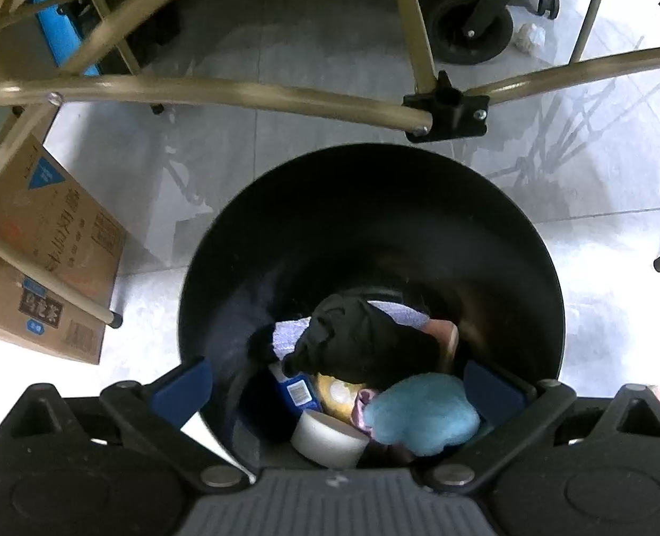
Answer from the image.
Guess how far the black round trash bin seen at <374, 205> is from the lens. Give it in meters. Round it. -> The black round trash bin seen at <374, 205> sits about 0.30 m away.
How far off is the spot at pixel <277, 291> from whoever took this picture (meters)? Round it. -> It's about 0.34 m away.
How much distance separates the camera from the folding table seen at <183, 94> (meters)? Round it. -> Approximately 0.17 m.
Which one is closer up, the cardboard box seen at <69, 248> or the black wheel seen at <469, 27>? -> Closer: the cardboard box
